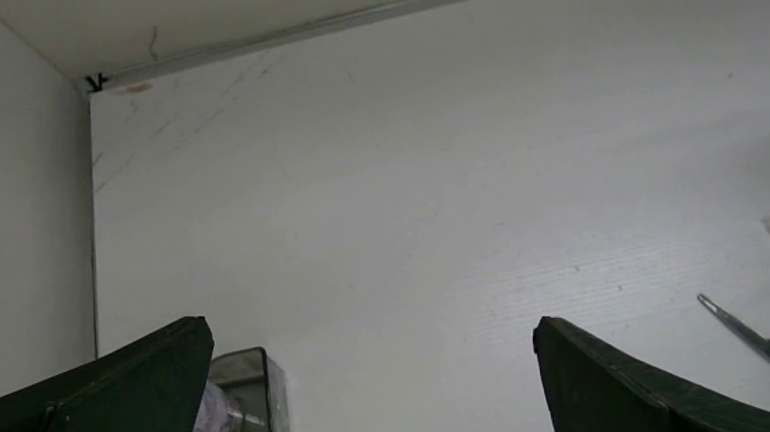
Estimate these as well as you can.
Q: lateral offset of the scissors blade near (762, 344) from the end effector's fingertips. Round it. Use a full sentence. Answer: The lateral shift required before the jaws line up with the scissors blade near (762, 344) is 32 centimetres right.
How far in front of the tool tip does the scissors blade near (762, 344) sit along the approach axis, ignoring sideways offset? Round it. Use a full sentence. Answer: The fingertips would draw level with the scissors blade near (762, 344) after a forward move of 16 centimetres.
